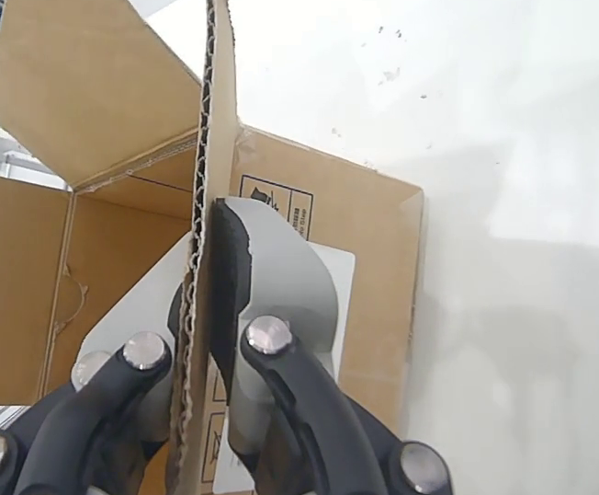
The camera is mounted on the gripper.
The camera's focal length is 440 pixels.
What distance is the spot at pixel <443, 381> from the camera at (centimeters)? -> 30.7 cm
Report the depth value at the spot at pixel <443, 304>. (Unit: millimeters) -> 315 mm
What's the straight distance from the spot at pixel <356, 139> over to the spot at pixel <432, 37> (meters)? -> 0.095 m
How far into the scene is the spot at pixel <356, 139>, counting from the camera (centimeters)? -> 38.7 cm
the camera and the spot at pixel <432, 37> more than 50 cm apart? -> no
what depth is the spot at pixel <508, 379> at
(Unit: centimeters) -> 28.1 cm
